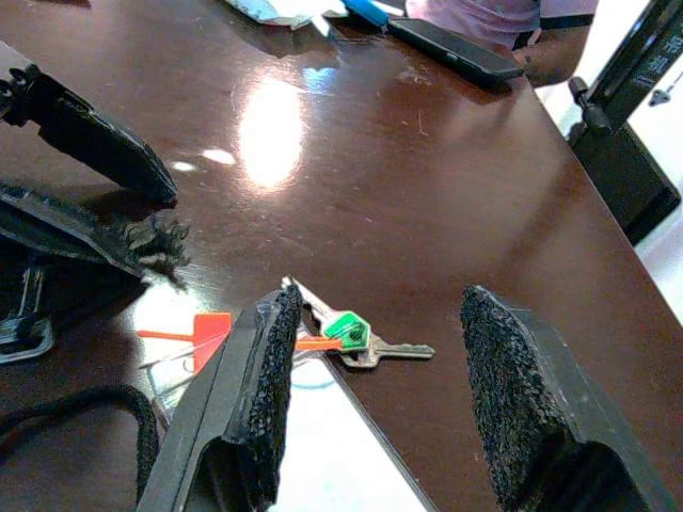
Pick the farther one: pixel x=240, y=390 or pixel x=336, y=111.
Pixel x=336, y=111 is the more distant one.
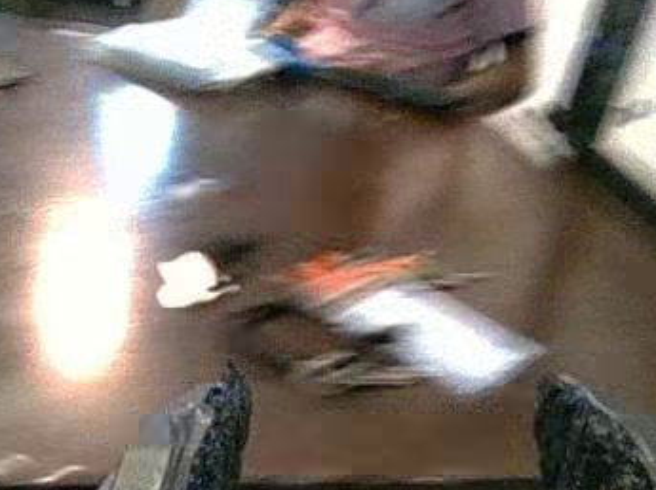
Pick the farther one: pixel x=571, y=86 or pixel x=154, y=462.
Pixel x=571, y=86 is the more distant one.
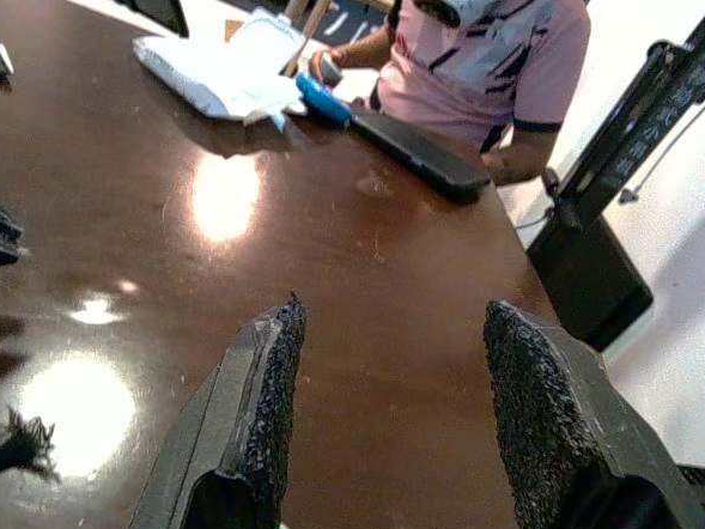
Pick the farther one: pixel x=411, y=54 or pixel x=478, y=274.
Pixel x=411, y=54 is the more distant one.
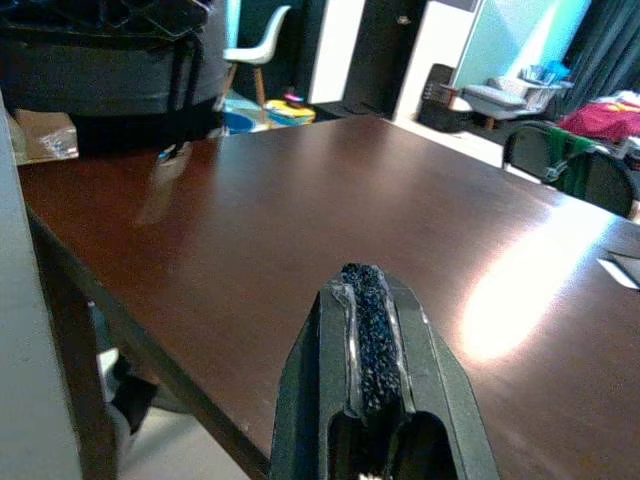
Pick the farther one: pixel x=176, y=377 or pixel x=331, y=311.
Pixel x=176, y=377 is the more distant one.
